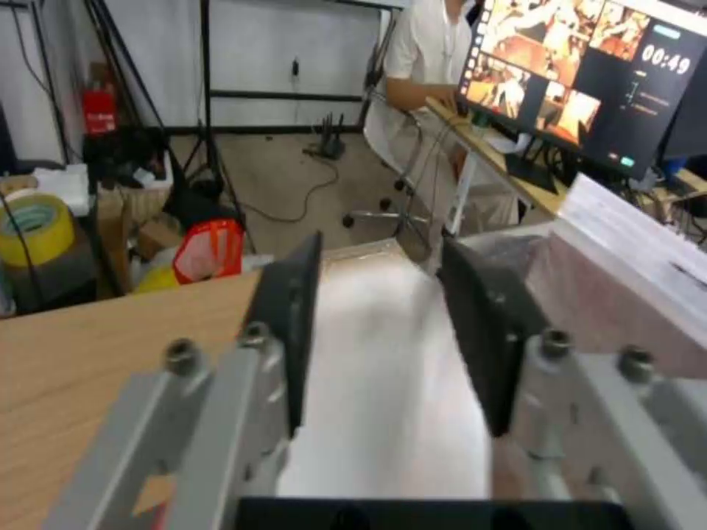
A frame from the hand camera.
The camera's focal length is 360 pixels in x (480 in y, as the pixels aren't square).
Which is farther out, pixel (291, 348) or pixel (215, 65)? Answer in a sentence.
It's pixel (215, 65).
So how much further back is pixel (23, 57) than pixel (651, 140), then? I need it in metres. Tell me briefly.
About 0.20 meters further away.
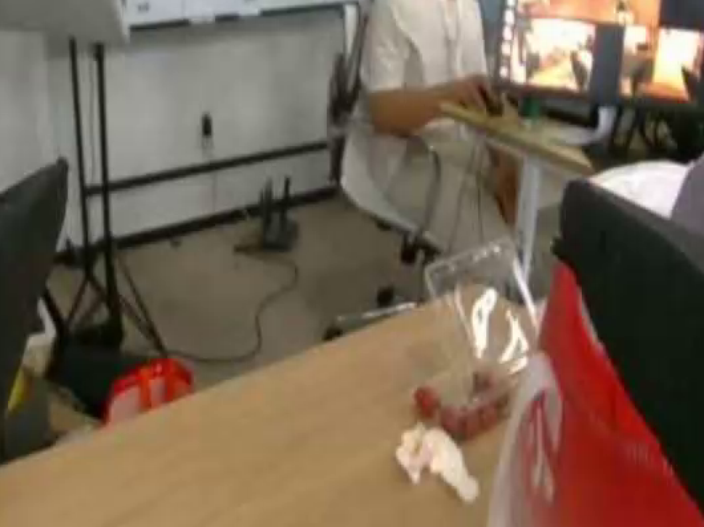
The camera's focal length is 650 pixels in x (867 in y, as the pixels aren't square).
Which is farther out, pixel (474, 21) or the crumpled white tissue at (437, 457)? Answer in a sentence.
It's pixel (474, 21).
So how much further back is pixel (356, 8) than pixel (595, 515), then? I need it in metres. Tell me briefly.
About 1.95 meters further away.
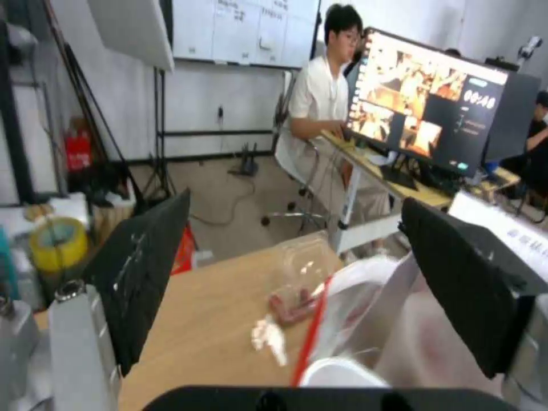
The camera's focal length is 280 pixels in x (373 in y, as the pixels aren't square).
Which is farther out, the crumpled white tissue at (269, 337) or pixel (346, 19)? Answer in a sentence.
It's pixel (346, 19).
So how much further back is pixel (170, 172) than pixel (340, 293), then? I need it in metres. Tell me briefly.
About 2.40 meters further away.
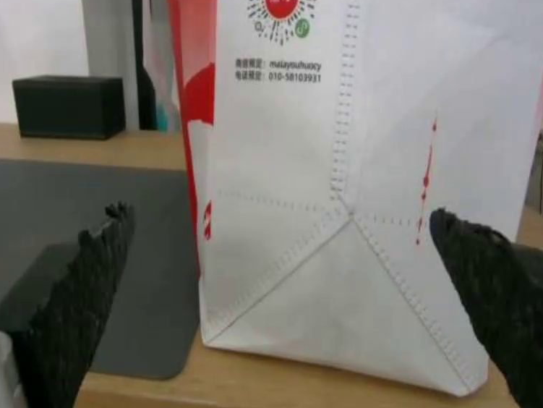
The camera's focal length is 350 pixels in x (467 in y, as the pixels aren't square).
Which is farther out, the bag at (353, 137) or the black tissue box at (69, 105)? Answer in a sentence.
It's the black tissue box.
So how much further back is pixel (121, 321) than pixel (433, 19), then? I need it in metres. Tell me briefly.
About 0.09 meters further away.
